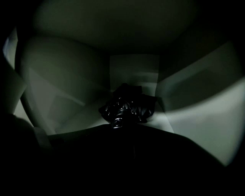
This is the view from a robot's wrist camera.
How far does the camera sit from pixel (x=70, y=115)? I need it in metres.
0.137 m
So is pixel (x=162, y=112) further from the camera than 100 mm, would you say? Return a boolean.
true
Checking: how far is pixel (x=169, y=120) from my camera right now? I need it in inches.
5.2 in
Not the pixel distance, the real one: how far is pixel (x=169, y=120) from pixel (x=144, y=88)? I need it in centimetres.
21.3 cm
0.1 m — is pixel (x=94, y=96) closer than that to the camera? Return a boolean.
false
